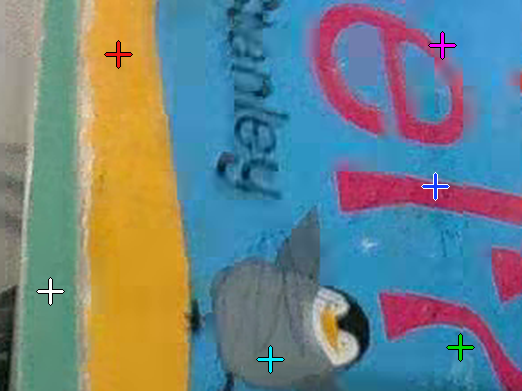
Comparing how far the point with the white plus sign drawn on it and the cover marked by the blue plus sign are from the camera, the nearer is the point with the white plus sign drawn on it.
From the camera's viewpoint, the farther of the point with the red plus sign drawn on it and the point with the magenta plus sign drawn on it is the point with the magenta plus sign drawn on it.
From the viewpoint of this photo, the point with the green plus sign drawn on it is 0.086 m away.
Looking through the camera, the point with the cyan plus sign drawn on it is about 0.074 m away.
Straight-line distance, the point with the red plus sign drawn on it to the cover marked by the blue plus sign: 0.042 m.
